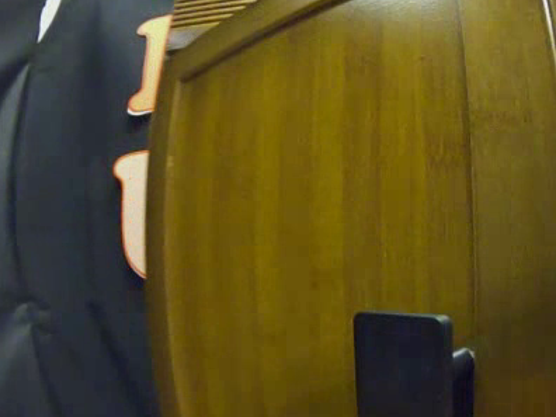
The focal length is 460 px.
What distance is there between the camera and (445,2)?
6.64 inches

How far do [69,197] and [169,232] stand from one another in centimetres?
80.6

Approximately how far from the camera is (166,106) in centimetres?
33.0

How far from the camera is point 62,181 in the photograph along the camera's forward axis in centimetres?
99.3

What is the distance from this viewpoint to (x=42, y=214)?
96.1 cm

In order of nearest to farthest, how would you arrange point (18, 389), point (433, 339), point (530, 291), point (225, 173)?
point (433, 339) < point (530, 291) < point (225, 173) < point (18, 389)

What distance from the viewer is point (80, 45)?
103.4 cm

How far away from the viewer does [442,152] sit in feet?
0.520

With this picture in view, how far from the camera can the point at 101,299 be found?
97.3cm

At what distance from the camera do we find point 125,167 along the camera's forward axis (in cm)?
95.2

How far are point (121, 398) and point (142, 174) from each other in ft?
1.930

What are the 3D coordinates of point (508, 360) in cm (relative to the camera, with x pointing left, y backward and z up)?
(-7.3, -12.3, -5.5)

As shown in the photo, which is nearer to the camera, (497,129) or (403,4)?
(497,129)

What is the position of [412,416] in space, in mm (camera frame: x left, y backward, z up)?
(-31, -95, -58)

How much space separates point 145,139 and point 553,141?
92.0 cm

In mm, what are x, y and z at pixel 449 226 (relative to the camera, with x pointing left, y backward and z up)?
(-61, -152, -7)

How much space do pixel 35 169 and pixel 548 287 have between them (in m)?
1.096

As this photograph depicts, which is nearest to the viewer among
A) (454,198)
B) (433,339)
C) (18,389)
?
(433,339)

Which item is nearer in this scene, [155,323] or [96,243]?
[155,323]

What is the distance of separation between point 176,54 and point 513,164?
28.7 centimetres

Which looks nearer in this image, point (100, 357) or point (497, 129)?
point (497, 129)

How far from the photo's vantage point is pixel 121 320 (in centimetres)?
96.2

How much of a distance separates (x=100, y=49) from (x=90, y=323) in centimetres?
74.4
